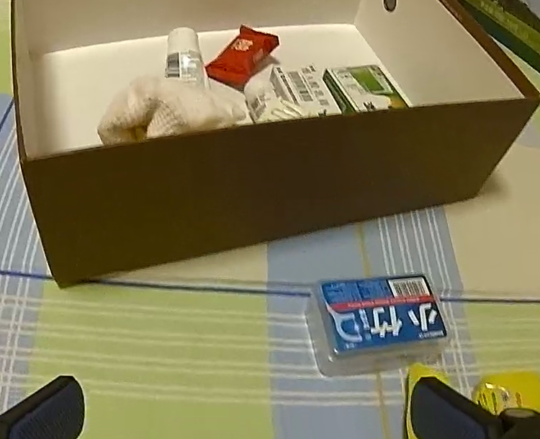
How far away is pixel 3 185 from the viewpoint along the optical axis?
0.358 metres

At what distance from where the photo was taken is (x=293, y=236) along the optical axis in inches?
14.87

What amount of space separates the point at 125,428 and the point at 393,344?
164 mm

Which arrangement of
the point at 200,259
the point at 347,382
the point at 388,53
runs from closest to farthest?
the point at 347,382 → the point at 200,259 → the point at 388,53

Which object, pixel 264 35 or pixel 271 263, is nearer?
pixel 271 263

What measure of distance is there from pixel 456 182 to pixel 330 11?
240 millimetres

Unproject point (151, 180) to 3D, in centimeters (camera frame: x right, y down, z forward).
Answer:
(-6.1, -2.0, 27.1)

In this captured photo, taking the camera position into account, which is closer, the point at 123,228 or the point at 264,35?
the point at 123,228

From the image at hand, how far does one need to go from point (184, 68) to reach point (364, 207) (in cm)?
18.8

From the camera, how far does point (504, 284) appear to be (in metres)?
0.389

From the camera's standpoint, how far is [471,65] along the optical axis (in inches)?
15.93

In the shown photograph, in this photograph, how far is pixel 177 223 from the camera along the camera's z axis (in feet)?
1.022

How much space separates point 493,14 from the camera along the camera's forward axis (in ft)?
1.964

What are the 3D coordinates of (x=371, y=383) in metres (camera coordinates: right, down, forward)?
(0.064, 0.102, 0.323)

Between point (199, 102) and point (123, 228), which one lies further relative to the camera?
point (199, 102)

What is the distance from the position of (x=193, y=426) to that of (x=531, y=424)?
9.22 inches

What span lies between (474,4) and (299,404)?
1.793 feet

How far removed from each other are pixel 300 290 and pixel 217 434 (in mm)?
112

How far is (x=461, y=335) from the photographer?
356mm

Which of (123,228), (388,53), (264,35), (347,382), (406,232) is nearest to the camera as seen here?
(123,228)

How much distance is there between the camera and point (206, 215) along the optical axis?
31.4 centimetres

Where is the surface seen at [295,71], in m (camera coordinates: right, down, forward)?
(0.022, -0.126, 0.445)

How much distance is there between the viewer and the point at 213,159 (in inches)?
10.85
